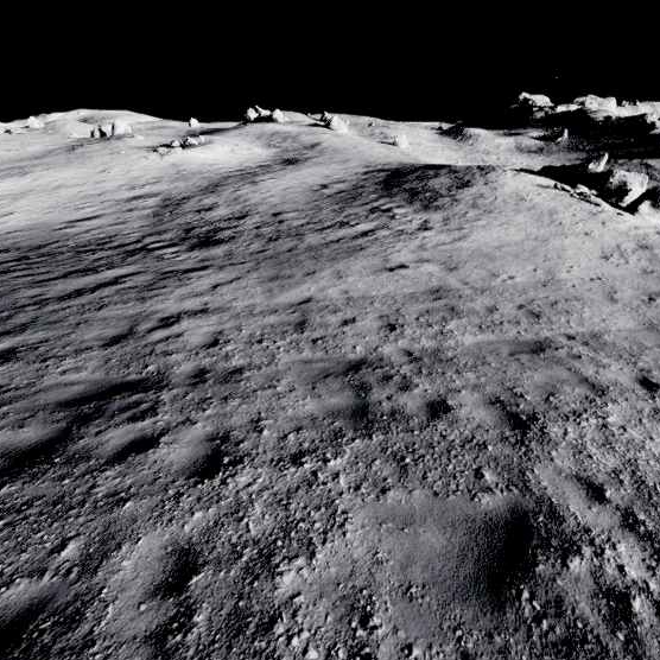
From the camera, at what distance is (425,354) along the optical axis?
25.9 feet

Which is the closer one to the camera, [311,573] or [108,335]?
[311,573]

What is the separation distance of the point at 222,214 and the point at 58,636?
23.3 m

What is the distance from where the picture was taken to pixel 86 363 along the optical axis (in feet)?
23.0

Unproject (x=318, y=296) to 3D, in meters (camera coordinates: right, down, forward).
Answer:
(-0.35, -1.00, 11.21)

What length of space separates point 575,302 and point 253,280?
9.73m

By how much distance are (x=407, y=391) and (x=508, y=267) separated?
987cm

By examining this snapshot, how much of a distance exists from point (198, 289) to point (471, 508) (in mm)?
10069

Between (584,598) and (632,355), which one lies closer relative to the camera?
(584,598)

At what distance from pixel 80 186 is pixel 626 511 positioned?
122 feet

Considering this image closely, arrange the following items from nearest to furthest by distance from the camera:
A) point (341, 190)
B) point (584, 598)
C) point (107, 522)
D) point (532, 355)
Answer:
1. point (584, 598)
2. point (107, 522)
3. point (532, 355)
4. point (341, 190)

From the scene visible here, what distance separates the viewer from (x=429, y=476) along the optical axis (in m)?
4.24

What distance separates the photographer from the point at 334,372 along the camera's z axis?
22.9 feet

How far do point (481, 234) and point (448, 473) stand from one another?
620 inches

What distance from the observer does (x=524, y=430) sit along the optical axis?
5.18 metres

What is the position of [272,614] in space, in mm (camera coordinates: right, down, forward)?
(-418, 2045, 2692)

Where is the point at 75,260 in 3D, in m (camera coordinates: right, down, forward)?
(-10.50, -2.86, 15.24)

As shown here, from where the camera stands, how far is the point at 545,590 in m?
2.99

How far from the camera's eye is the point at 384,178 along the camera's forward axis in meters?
30.2

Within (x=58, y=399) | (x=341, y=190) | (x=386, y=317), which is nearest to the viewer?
(x=58, y=399)

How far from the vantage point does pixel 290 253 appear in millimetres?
15813

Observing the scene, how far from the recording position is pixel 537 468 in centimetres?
442
